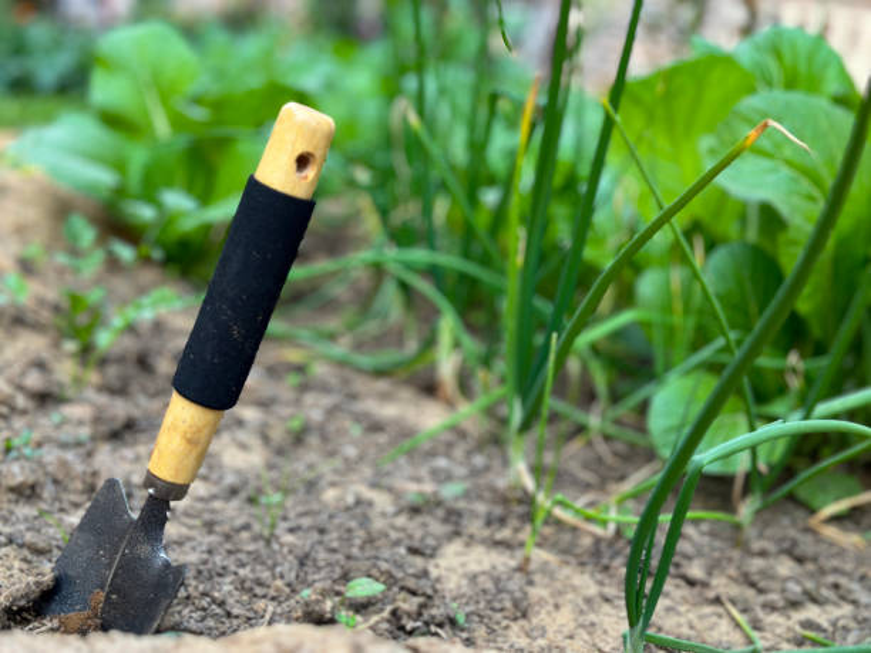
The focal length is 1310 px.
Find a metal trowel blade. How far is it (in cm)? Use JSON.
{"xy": [115, 565], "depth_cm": 53.2}
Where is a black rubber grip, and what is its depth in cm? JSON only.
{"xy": [241, 296], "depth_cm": 50.1}
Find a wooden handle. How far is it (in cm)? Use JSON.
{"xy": [285, 177], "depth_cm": 49.0}
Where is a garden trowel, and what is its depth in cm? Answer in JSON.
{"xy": [201, 393], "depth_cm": 51.1}
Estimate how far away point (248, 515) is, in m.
0.660
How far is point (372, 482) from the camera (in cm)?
72.4
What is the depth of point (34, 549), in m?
0.578
